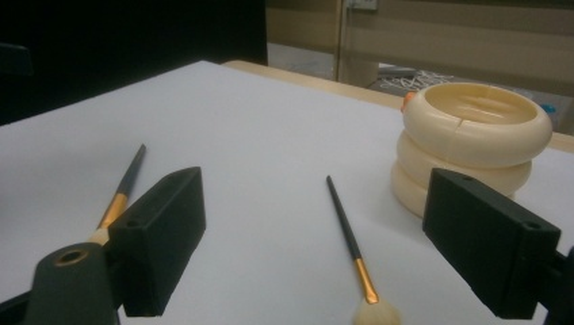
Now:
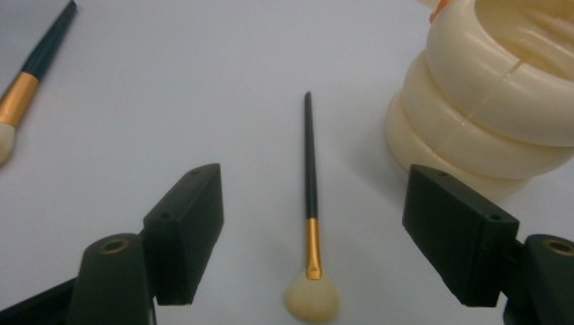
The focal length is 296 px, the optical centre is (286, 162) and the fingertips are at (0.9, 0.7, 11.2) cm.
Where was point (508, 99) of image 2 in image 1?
[464, 142]
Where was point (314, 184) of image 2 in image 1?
[352, 235]
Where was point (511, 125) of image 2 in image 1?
[474, 158]
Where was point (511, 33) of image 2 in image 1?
[455, 110]
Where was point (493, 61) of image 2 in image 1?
[446, 123]
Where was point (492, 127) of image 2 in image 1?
[464, 163]
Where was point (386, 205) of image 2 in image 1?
[412, 242]
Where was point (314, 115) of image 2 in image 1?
[337, 191]
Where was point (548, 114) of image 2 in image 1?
[493, 145]
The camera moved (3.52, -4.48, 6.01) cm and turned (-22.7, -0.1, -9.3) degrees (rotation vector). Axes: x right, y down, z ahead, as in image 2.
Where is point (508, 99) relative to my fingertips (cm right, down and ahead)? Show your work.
Same point in image 1: (464, 142)
Lens distortion: small
Without the rotation = (464, 142) rotated by (22.7, 0.1, 9.3) degrees = (492, 49)
Shift in y = 49 − 99 = -50 px
Pixels from centre = 49 − 162 = -113 px
Depth = (focal length × move down − pixels from centre × move ahead) ÷ shift = (296 × (-4.48) − (-113) × 6.01) ÷ (-50) = (-1326.08 − (-679.13)) ÷ (-50) = -646.95 ÷ (-50) = 12.9 cm
Right of the camera ≈ 9.8 cm
Down from the camera ≈ -2.8 cm
From the fingertips = (right, down, depth) − fingertips = (9.8, -2.8, 12.9) − (0.9, 0.7, 11.2) = (8.9, -3.5, 1.7) cm
Would closing now pinch that exact spot? no
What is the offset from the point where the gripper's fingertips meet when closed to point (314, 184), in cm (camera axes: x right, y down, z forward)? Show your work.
Same point in image 1: (352, 235)
Lens distortion: small
Without the rotation = (352, 235) rotated by (22.7, 0.1, 9.3) degrees = (348, 126)
Shift in y = 126 − 184 = -58 px
Pixels from centre = 126 − 162 = -36 px
Depth = (focal length × move down − pixels from centre × move ahead) ÷ shift = (296 × (-4.48) − (-36) × 6.01) ÷ (-58) = (-1326.08 − (-216.36)) ÷ (-58) = -1109.72 ÷ (-58) = 19.1 cm
Right of the camera = (x − centre x) × depth ÷ focal length = (314 − 286) × 19.1 ÷ 296 = 1.8 cm
Down from the camera = (y − centre y) × depth ÷ focal length = (184 − 162) × 19.1 ÷ 296 = 1.4 cm
From the fingertips = (right, down, depth) − fingertips = (1.8, 1.4, 19.1) − (0.9, 0.7, 11.2) = (0.9, 0.7, 7.9) cm
Would closing now pinch that exact spot? no
